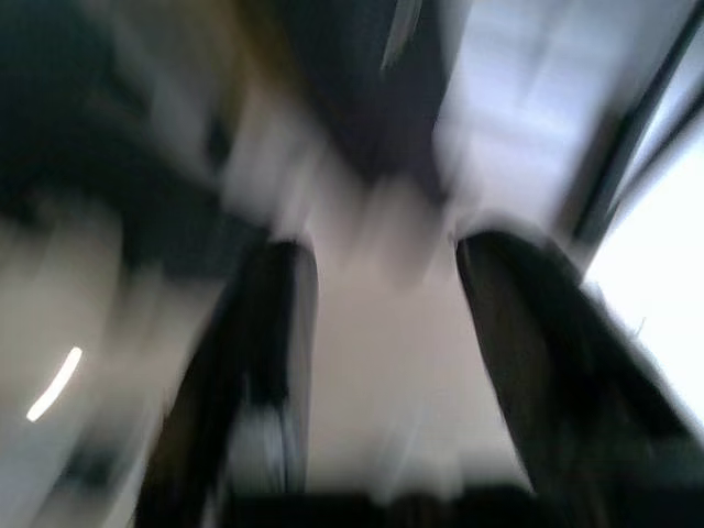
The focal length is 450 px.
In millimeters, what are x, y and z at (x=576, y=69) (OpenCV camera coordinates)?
(402, -341, 796)

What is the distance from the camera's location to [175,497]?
77 mm

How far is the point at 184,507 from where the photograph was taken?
2.96 inches

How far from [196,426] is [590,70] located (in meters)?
0.92

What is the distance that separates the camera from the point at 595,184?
0.83 m

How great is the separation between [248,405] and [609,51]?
3.053 ft

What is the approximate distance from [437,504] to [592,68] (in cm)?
92.6

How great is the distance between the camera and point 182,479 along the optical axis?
0.08 metres

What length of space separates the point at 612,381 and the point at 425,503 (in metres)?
0.06

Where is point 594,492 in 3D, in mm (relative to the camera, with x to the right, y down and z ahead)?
(41, 39, 75)

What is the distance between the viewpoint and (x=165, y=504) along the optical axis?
0.08 m

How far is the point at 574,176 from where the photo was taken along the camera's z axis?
0.83 meters

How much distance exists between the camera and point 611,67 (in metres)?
0.79

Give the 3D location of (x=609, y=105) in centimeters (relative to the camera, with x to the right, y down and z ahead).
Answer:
(46.5, -28.0, 80.3)

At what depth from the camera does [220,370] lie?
3.98 inches

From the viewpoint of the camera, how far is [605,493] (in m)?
0.07
